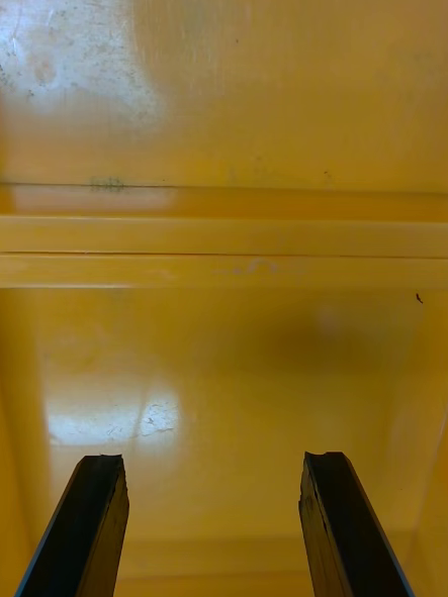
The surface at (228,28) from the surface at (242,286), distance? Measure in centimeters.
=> 12.8
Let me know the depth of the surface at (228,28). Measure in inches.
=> 7.3
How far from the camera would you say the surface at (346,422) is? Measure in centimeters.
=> 28.1
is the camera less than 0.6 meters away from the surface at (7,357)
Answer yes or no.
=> Yes
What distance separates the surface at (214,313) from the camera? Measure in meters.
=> 0.243
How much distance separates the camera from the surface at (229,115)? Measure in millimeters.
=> 201
